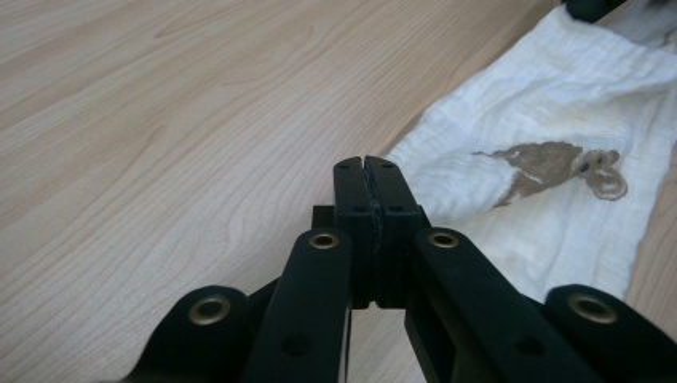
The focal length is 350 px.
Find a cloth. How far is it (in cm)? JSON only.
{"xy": [532, 157], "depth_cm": 18.7}
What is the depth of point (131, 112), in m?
0.20
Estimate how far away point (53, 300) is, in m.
0.15
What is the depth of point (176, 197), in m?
0.18
